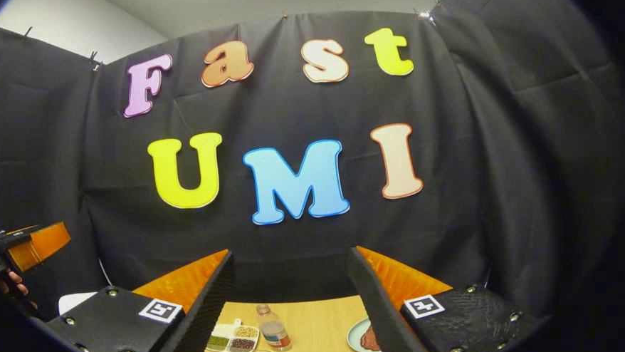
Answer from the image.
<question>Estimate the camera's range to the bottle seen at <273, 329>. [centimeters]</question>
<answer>Maybe 41.4 cm.</answer>
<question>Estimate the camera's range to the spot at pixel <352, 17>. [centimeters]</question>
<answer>Maybe 85.6 cm.</answer>
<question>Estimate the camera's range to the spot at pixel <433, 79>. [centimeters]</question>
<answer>Maybe 81.0 cm.</answer>
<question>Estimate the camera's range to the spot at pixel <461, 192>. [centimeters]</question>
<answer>Maybe 75.2 cm.</answer>
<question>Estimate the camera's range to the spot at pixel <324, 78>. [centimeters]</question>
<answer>Maybe 81.3 cm.</answer>
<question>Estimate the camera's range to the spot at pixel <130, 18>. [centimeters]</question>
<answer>Maybe 118.7 cm.</answer>
